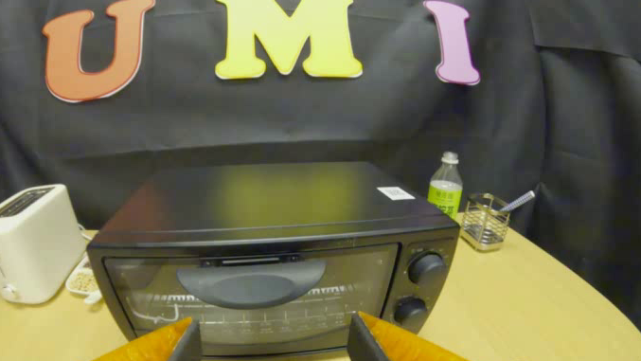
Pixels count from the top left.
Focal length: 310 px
Prompt: Range to the black toaster oven located at <268, 253>?
a) 146 millimeters
b) 217 millimeters
c) 323 millimeters
Response: b

Prompt: Range to the white pop-up toaster located at <25, 242>?
a) 560 millimeters
b) 261 millimeters
Response: b

Prompt: Range to pixel <304, 27>?
a) 2382 millimeters
b) 1238 millimeters
c) 334 millimeters
d) 643 millimeters
Response: d

Prompt: Range to pixel <319, 307>?
a) 448 millimeters
b) 252 millimeters
c) 141 millimeters
d) 79 millimeters
Response: b

Prompt: Range to pixel <196, 120>?
a) 613 millimeters
b) 894 millimeters
c) 1901 millimeters
d) 1304 millimeters
Response: a

Prompt: Range to pixel <134, 100>?
a) 272 millimeters
b) 562 millimeters
Response: b

Prompt: Quick check: how far is the black toaster oven located at <268, 253> from pixel <99, 305>?
a) 156 millimeters
b) 321 millimeters
Response: b

